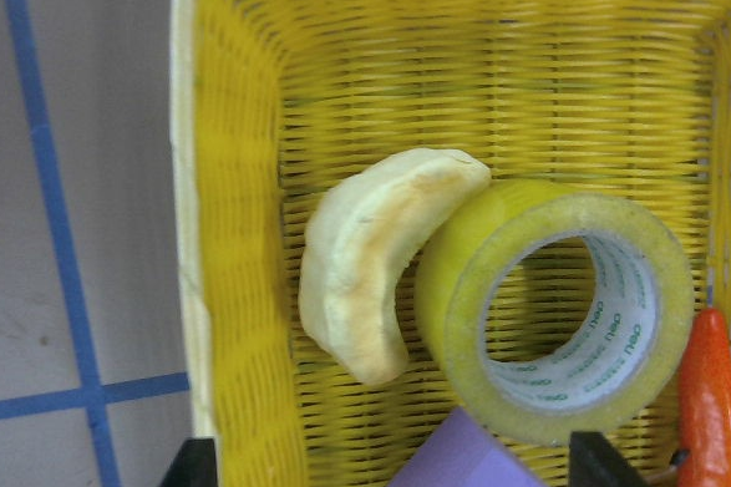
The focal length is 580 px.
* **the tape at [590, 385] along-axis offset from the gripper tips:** 4 inches
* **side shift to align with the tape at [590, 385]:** right 4 inches
